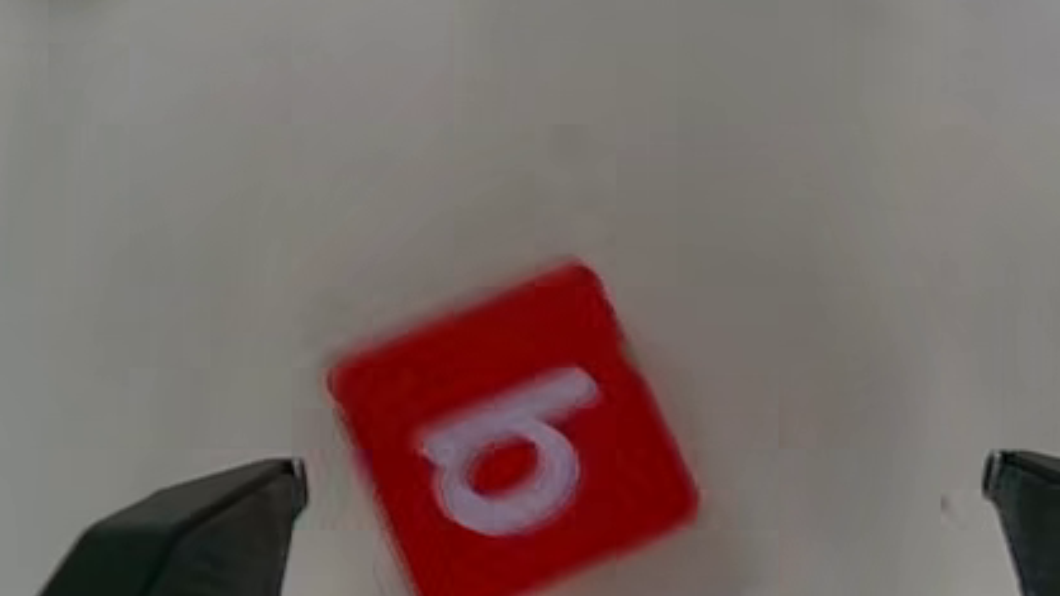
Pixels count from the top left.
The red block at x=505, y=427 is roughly 35 millimeters across.
